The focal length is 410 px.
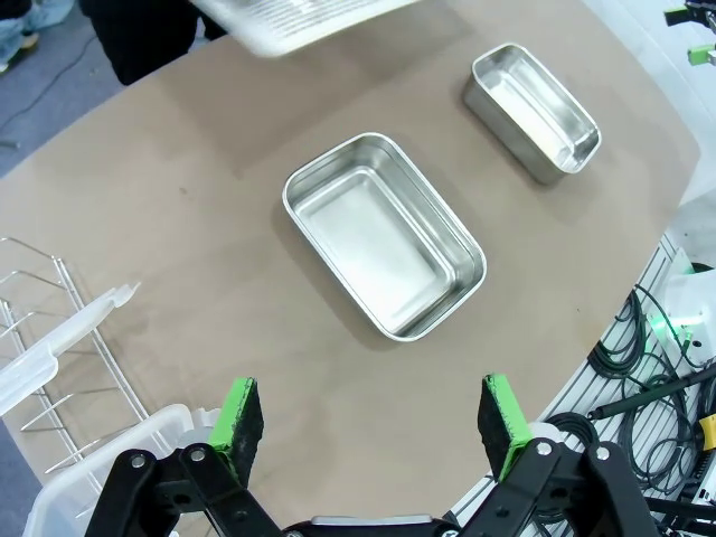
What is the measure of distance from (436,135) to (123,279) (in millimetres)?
376

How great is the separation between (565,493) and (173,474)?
0.335ft

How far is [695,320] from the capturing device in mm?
575

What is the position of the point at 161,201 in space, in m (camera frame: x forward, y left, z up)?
(0.373, 0.199, 0.069)

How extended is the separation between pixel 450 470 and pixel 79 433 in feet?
1.216

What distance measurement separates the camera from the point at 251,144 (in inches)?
15.96

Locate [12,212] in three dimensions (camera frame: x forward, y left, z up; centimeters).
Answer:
(33.4, 39.1, 6.6)

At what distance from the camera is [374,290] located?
0.395 metres

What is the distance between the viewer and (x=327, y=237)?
0.398 metres

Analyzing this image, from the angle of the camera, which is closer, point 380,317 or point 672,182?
point 380,317

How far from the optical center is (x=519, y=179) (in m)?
0.465

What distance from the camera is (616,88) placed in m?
0.571

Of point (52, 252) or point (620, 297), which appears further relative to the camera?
point (620, 297)

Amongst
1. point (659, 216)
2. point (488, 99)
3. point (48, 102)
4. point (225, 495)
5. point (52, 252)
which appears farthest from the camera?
point (48, 102)

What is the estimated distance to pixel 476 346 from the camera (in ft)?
1.324

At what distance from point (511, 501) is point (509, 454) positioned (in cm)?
2.5

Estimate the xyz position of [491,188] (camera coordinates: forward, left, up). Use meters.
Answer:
(0.452, -0.156, 0.096)

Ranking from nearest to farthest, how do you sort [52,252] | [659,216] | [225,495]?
1. [225,495]
2. [52,252]
3. [659,216]

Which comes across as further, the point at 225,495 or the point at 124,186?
the point at 124,186

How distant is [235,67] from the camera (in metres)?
0.425

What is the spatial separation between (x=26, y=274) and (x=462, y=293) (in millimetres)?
452

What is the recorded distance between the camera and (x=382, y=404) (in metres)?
0.372

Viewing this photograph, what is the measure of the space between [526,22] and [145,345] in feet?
2.372
